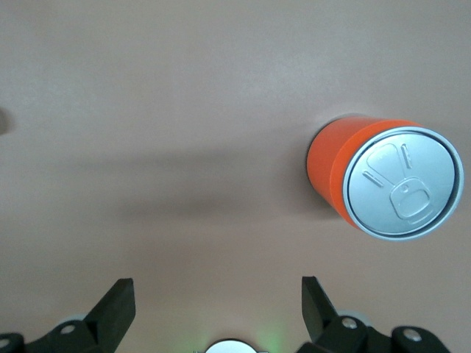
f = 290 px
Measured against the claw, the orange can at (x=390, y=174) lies right.
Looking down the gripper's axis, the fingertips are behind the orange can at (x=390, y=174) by 9.0 inches.
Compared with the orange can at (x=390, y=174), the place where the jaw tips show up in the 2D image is lower.
